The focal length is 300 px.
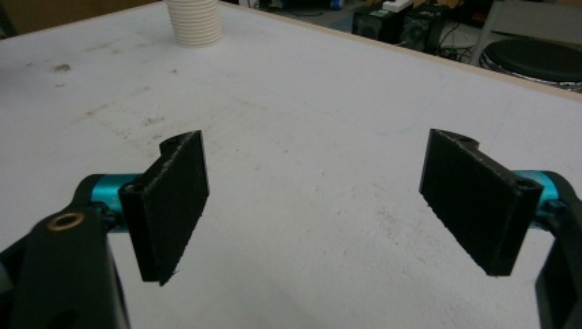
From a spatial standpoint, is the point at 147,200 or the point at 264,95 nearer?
the point at 147,200

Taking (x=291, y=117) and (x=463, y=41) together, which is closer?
(x=291, y=117)

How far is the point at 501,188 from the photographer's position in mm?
74

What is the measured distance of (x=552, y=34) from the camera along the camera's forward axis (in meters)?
1.421

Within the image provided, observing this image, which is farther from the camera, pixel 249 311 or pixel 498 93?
pixel 498 93

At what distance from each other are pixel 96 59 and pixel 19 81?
92mm

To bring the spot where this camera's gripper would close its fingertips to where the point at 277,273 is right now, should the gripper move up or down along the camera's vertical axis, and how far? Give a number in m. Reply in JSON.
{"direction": "down", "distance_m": 0.062}

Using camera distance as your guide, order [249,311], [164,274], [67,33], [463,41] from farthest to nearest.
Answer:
[463,41]
[67,33]
[249,311]
[164,274]

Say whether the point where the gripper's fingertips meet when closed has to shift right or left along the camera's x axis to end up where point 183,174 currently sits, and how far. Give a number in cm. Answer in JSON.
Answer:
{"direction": "left", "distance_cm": 4.1}

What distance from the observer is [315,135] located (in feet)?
0.954

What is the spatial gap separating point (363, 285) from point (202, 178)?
127 mm

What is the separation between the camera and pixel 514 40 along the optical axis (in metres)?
1.040

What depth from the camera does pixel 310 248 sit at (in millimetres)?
200

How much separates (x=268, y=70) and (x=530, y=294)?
34.3 cm

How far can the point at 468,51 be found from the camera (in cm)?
185.4

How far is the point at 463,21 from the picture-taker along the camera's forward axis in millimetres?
2381

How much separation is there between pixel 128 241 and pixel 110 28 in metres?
0.476

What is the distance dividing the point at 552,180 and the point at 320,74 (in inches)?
12.99

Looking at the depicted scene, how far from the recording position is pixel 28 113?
0.322 meters

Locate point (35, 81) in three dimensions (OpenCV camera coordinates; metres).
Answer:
(-0.323, -0.104, 0.374)

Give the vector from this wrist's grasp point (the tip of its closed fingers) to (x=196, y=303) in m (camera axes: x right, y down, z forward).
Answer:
(-0.064, 0.075, 0.061)

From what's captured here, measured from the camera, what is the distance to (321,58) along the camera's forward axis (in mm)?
422

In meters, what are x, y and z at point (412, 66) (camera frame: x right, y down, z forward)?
(0.164, -0.132, 0.402)

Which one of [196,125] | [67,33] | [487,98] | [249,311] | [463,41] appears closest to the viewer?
[249,311]

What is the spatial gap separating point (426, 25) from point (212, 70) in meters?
1.480

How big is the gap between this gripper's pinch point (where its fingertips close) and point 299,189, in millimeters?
127

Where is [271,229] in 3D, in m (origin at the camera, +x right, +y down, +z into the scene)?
(-0.014, 0.046, 0.211)
